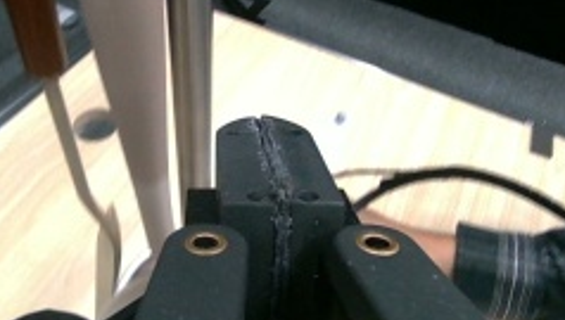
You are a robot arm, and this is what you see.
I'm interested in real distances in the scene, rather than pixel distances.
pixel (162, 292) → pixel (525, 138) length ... 609 mm.
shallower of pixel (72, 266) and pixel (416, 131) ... Pixel (72, 266).
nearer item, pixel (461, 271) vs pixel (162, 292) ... Pixel (162, 292).
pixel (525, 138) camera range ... 603 mm.
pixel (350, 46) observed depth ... 1662 mm.
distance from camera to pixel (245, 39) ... 660 mm.
